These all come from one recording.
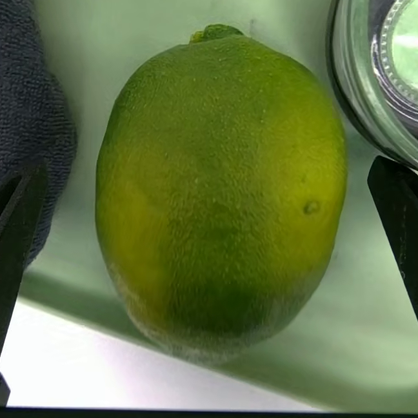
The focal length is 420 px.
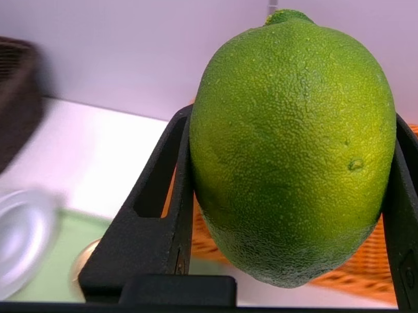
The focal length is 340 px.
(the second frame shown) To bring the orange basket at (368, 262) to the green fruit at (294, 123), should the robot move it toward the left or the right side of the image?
left
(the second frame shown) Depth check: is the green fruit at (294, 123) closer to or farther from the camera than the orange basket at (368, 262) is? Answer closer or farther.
closer
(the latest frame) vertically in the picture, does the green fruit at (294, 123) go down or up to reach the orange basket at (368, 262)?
down
